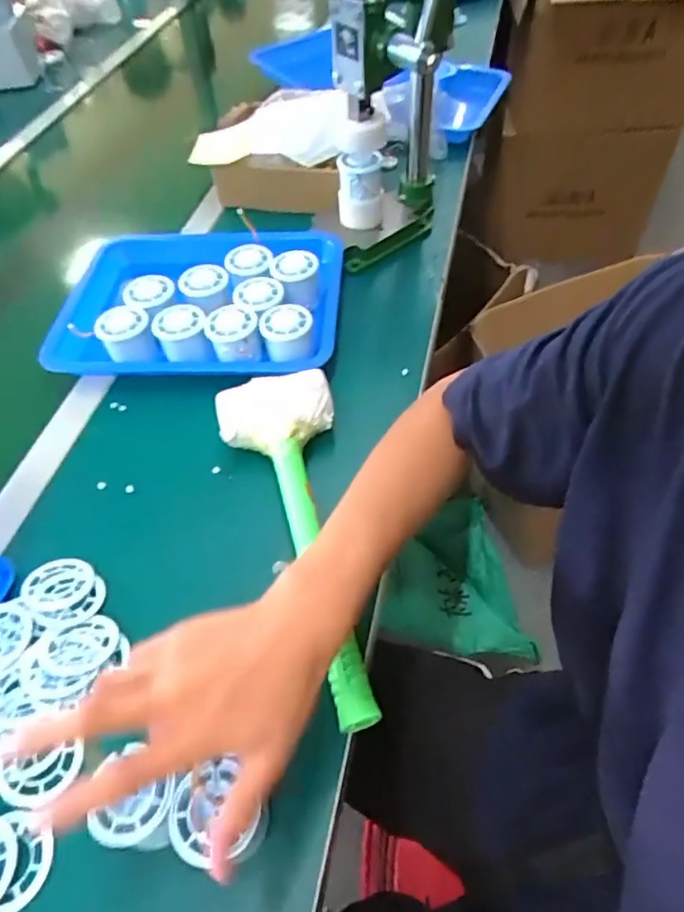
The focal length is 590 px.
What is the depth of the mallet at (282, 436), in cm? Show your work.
Opposite edges: (284, 374), (345, 733)
Actual span: about 31.4 cm
Span in the image = sqrt((345 - 284)^2 + (733 - 374)^2) = 364 px
Depth = focal length * actual span / span in the image = 590 * 31.4 / 364 = 50.9 cm
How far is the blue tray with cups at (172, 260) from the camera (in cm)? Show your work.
Opposite edges: (58, 313), (339, 307)
Actual span: about 34.4 cm
Span in the image = sqrt((339 - 58)^2 + (313 - 307)^2) = 281 px
Depth = focal length * actual span / span in the image = 590 * 34.4 / 281 = 72.2 cm
